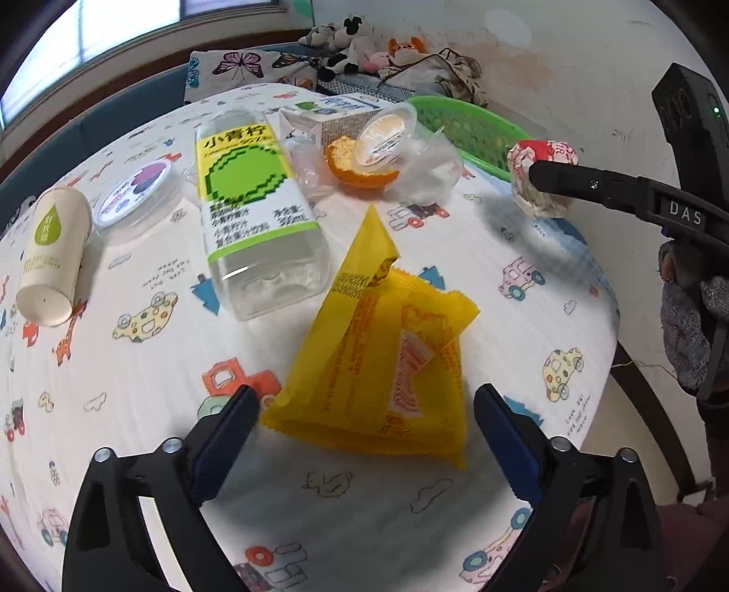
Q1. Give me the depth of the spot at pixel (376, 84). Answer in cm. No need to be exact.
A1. ~86 centimetres

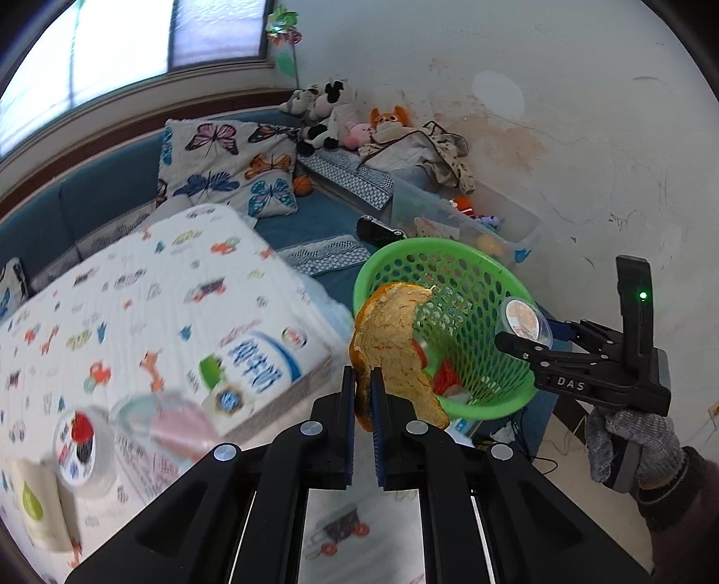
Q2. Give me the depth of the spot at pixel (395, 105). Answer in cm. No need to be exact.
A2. ~91 centimetres

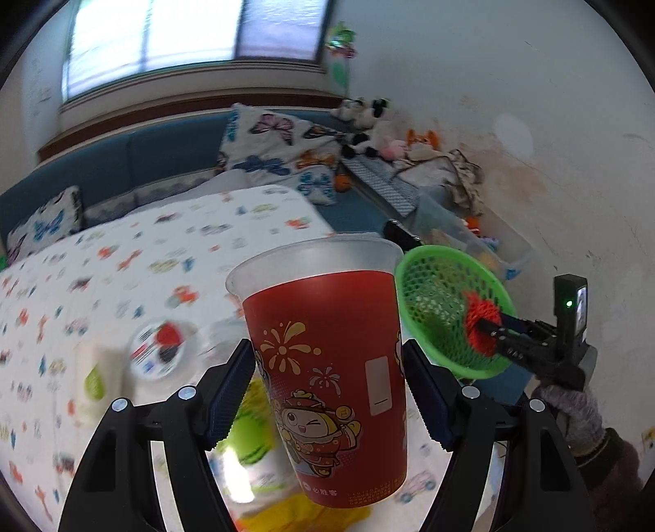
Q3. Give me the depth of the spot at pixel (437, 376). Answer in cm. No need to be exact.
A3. ~8 centimetres

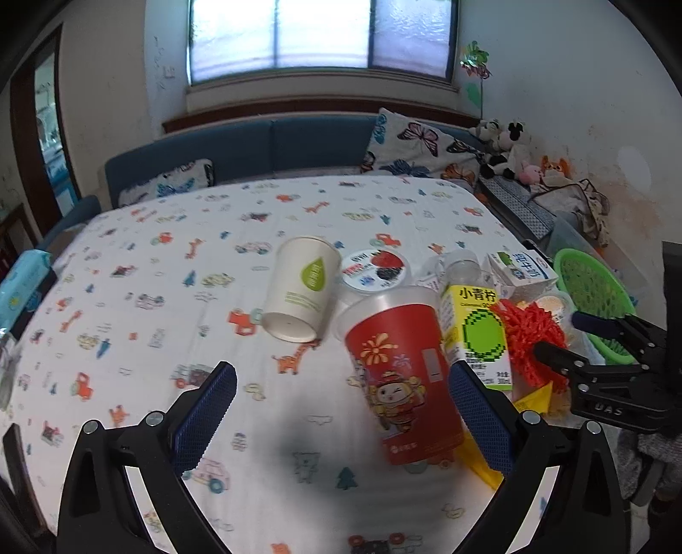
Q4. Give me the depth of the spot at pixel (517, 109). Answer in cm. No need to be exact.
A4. ~95 centimetres

